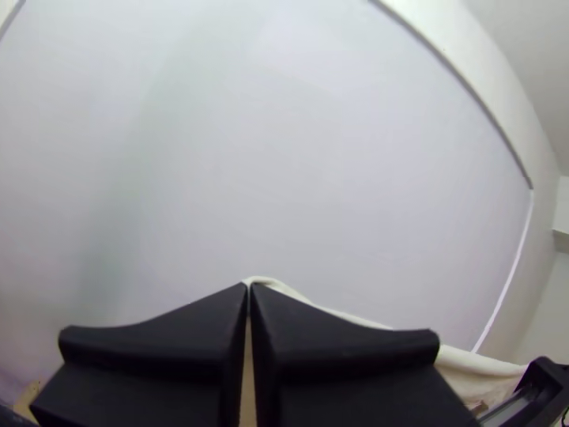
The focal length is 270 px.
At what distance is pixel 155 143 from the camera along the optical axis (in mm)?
453

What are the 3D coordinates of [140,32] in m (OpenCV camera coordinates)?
(-0.276, -0.374, 0.404)

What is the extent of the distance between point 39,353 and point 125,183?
0.527m

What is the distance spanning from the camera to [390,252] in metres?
0.636

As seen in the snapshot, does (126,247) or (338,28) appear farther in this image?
(338,28)

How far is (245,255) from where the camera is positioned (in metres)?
0.537

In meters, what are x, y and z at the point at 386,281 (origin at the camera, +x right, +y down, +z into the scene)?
(0.262, 0.168, 0.647)

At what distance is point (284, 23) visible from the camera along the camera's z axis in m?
0.485

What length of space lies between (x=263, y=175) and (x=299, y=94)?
18.3 centimetres

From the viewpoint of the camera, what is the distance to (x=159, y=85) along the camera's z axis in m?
0.437

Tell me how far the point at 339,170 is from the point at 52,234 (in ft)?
2.036

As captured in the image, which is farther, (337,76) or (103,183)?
(337,76)

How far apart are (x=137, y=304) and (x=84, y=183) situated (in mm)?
275

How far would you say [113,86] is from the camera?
40.8 cm

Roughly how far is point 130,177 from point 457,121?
0.857 meters

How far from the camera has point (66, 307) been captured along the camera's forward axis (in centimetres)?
43.2

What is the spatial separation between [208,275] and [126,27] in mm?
554

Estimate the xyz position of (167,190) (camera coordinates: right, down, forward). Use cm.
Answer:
(-21.6, -4.5, 47.4)

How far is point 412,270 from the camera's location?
66.8 centimetres

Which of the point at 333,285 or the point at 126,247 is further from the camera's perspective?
the point at 333,285

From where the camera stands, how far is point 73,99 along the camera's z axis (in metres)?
0.383
